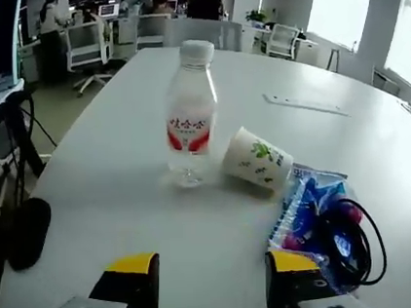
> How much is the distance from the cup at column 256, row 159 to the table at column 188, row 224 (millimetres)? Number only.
112
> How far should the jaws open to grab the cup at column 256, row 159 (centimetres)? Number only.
5.6
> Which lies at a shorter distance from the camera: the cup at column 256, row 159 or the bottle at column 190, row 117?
bottle
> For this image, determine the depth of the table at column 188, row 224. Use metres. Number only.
0.227
